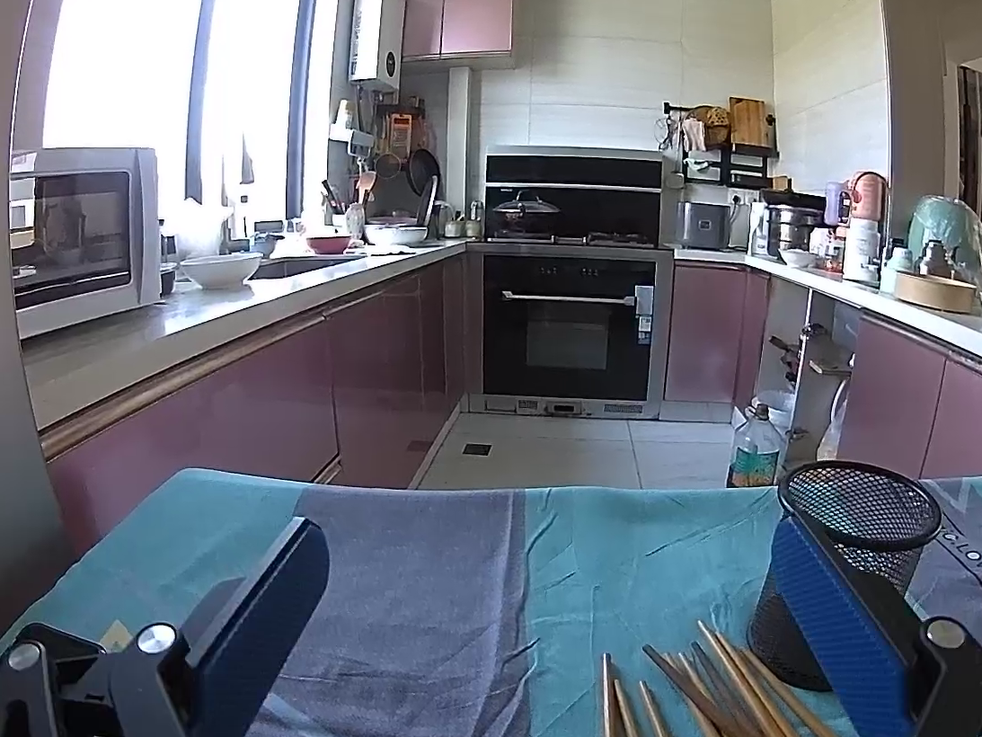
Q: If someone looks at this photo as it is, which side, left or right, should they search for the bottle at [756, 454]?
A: right
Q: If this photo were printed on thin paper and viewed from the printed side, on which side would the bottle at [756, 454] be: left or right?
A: right
